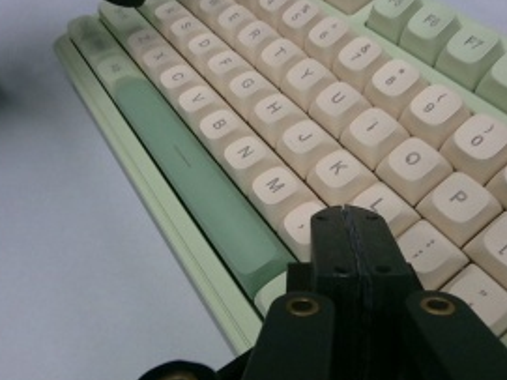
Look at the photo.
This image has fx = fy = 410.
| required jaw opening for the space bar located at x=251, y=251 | 1.8 cm |
